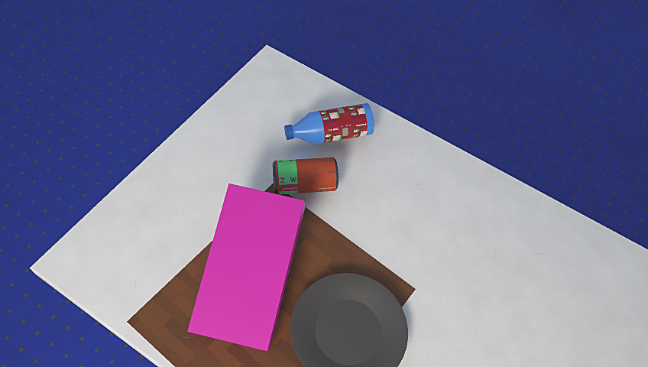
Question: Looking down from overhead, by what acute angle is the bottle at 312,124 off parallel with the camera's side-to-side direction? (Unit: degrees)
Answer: 15

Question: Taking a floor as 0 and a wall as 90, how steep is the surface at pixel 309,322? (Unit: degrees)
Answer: 22

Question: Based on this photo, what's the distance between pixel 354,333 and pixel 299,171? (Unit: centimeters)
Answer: 31.1

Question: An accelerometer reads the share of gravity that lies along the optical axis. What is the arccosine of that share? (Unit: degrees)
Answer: 33

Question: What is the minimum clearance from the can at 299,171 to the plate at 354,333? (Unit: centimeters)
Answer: 17.0

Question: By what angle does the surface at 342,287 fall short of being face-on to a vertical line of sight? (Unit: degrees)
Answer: 24

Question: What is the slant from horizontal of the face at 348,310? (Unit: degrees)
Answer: 0

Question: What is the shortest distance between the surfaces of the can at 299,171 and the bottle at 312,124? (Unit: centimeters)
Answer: 5.0

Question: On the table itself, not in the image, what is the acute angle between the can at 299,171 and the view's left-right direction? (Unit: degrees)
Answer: 7

